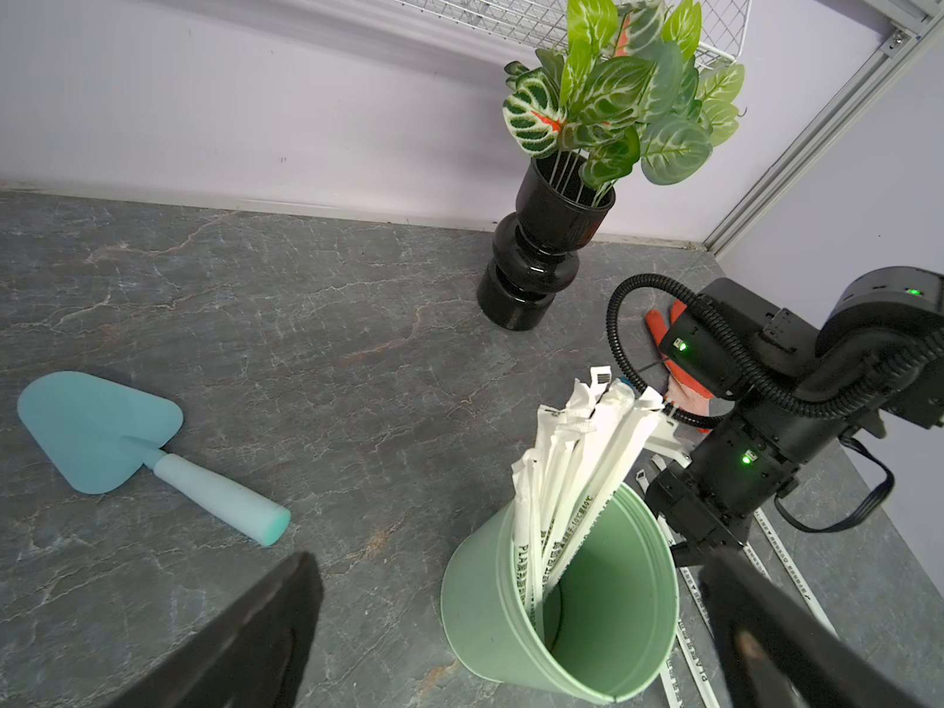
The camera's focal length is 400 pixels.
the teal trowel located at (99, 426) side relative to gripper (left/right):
Left.
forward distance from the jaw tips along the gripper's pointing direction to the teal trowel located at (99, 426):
177mm.
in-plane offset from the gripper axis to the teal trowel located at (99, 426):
Left by 300mm, down by 93mm.
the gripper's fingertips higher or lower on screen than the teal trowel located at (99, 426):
Lower.
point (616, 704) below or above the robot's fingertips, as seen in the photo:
Below.
